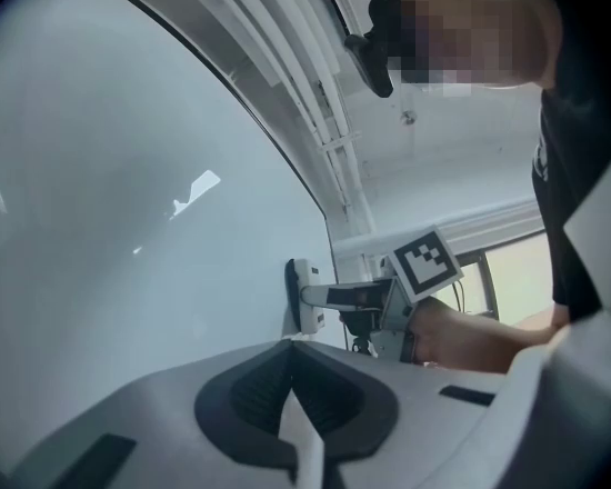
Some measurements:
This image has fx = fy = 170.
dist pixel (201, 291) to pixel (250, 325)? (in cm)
It comes to 6.0 centimetres.

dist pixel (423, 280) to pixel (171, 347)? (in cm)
It comes to 21.7 centimetres.

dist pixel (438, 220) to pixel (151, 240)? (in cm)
It comes to 223.4 centimetres.

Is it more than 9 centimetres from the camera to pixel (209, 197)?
yes

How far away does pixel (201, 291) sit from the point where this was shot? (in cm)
Estimated at 10.4 centimetres.

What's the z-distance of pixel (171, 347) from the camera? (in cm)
7.0 centimetres from the camera.

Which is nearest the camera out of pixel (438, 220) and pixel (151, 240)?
I'd say pixel (151, 240).

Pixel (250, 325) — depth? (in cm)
It's roughly 13.9 centimetres from the lens.

